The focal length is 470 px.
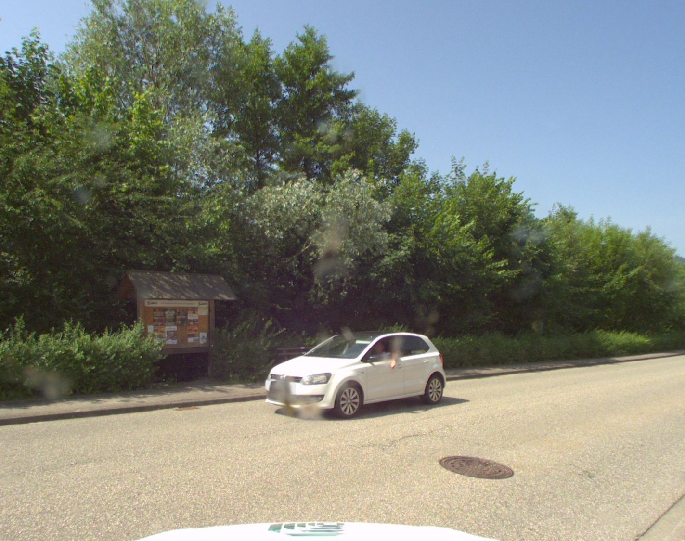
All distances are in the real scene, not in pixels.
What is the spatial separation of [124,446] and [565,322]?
1291 inches

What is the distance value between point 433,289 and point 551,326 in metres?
17.2

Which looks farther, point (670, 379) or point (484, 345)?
point (484, 345)

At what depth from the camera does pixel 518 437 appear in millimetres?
6768

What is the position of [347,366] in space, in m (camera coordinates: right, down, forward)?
(0.06, 1.62, 7.85)

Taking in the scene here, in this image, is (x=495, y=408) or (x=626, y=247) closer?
(x=495, y=408)

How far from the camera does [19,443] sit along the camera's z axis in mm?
5165

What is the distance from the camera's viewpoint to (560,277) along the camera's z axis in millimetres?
26694

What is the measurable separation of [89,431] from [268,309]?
9206mm

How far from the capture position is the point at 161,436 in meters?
5.55

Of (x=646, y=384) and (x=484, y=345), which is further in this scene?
(x=484, y=345)

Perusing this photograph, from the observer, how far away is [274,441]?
5769 millimetres

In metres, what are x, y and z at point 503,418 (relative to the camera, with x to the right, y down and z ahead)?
(2.75, 2.53, 8.04)

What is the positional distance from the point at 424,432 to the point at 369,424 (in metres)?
0.85

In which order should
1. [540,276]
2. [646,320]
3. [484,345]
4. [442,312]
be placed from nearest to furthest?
[484,345] → [442,312] → [540,276] → [646,320]

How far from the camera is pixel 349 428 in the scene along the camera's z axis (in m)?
6.62

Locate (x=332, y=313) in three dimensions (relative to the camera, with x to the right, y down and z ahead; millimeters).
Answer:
(-423, 1651, 18019)

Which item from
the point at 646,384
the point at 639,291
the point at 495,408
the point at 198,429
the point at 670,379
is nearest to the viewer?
the point at 198,429

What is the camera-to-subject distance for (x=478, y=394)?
10.9 meters

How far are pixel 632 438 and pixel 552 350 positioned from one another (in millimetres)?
17572

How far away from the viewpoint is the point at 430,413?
315 inches

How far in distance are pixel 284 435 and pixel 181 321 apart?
6.25 m

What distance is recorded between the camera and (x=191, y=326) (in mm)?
11486
